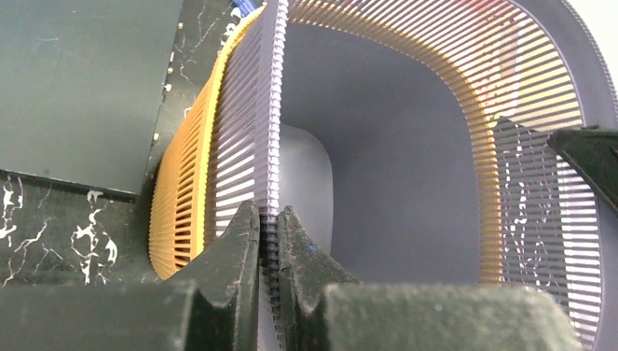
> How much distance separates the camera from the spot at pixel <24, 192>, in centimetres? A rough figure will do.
I'd say 43 cm.
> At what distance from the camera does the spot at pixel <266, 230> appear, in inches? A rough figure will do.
Somewhere near 5 in.
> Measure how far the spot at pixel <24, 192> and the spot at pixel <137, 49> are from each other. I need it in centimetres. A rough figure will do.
Close to 21 cm.
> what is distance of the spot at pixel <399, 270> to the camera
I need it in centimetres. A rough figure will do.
37 cm or so.
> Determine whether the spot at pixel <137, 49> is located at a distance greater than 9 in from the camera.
Yes
